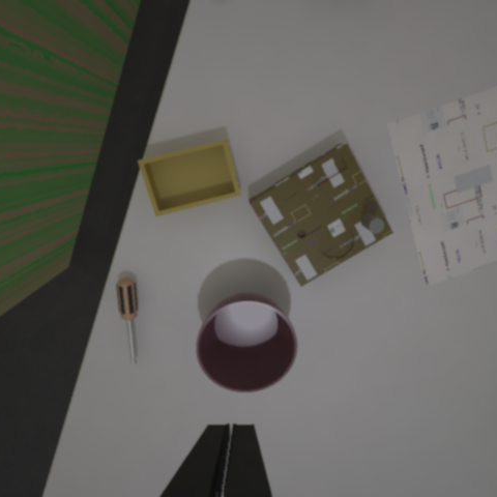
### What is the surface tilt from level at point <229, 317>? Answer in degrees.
Around 0 degrees.

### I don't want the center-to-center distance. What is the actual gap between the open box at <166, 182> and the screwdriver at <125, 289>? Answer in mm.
Around 85 mm.

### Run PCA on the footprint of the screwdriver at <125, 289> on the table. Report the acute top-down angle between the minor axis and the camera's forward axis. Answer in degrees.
Around 89 degrees.

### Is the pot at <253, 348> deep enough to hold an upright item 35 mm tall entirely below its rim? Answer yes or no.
Yes.

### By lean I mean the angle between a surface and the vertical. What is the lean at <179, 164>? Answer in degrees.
Around 90 degrees.

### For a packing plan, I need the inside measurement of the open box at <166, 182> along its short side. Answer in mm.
Around 52 mm.

